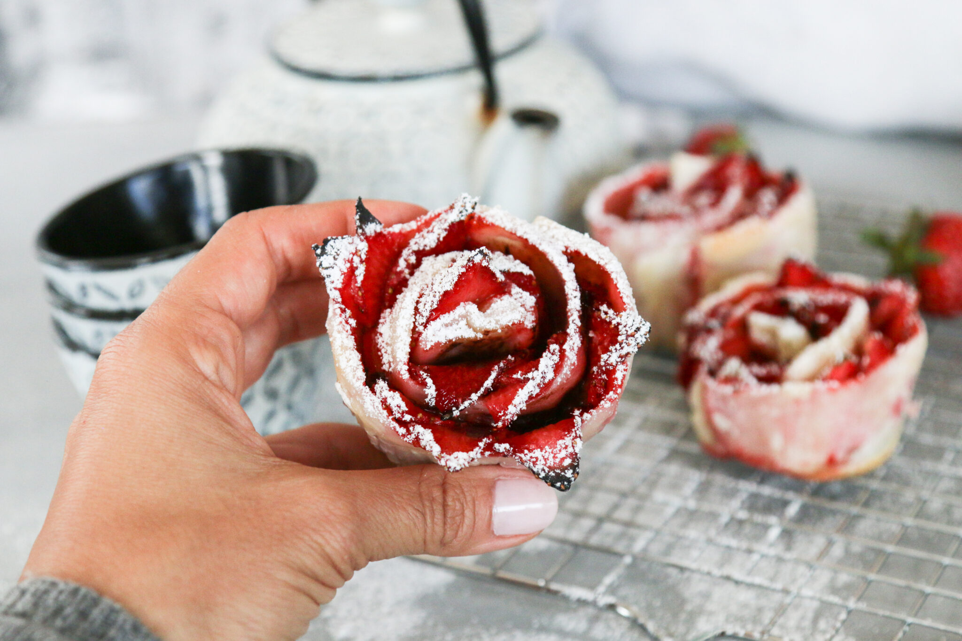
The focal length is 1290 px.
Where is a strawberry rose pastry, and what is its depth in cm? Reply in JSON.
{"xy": [479, 337], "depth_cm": 28.7}
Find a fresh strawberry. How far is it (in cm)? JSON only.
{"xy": [717, 140], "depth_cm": 54.3}
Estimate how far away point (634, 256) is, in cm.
43.4
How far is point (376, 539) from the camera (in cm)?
28.8
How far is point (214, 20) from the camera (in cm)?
70.6
